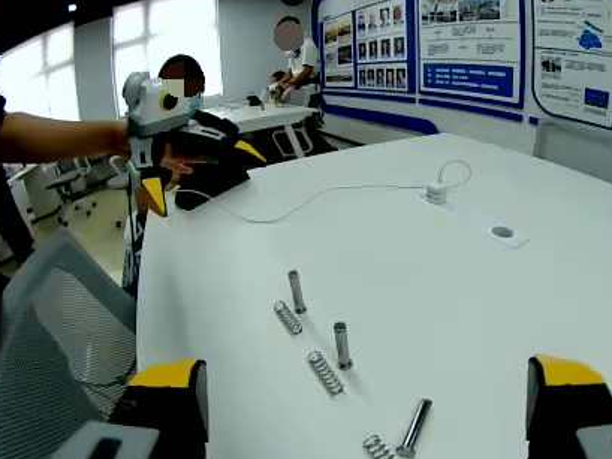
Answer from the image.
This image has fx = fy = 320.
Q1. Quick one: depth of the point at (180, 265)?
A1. About 516 millimeters

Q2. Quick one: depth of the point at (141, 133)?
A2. About 343 millimeters

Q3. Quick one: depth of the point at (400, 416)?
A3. About 238 millimeters

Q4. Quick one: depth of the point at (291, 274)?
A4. About 365 millimeters

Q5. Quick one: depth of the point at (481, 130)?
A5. About 2256 millimeters

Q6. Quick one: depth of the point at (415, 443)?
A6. About 206 millimeters

